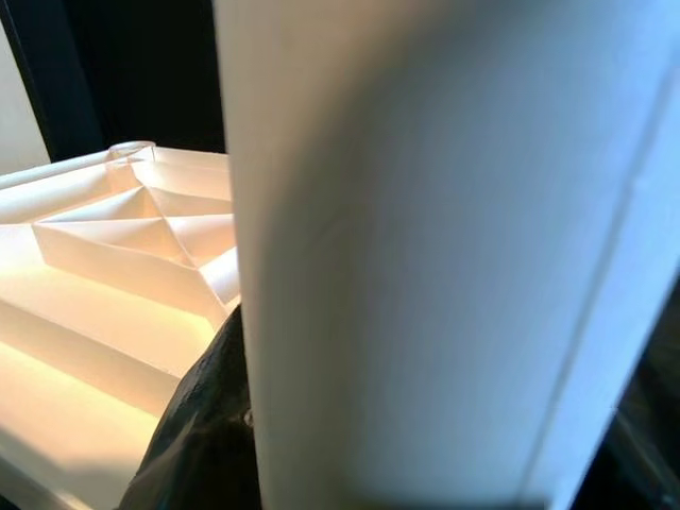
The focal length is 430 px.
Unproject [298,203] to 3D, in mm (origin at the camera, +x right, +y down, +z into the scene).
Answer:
(-5, -5, 50)

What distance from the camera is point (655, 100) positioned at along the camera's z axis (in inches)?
1.70

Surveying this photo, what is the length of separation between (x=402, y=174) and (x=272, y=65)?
0.72 inches

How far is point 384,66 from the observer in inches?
1.68

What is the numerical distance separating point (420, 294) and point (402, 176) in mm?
14

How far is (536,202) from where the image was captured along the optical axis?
46mm

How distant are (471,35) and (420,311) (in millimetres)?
30

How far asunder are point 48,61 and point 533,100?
0.997m

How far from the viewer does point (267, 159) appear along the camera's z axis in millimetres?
50

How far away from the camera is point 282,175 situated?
0.162 feet

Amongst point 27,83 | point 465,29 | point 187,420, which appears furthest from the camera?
point 27,83

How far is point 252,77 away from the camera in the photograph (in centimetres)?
4.8

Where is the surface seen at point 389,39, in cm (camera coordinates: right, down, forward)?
(0.5, -2.0, 4.2)

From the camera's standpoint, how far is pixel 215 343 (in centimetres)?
7.3

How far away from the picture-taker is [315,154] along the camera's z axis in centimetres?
4.7

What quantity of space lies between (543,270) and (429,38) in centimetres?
2.8

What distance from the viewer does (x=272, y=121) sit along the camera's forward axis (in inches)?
1.88

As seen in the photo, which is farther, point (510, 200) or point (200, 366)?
point (200, 366)

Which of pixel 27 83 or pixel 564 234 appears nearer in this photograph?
pixel 564 234

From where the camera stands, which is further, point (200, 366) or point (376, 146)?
point (200, 366)

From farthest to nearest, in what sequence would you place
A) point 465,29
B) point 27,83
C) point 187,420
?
point 27,83, point 187,420, point 465,29

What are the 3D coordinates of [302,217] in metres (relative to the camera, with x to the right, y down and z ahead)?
(-0.004, -0.004, 0.050)

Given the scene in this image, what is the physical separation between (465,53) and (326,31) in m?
0.014
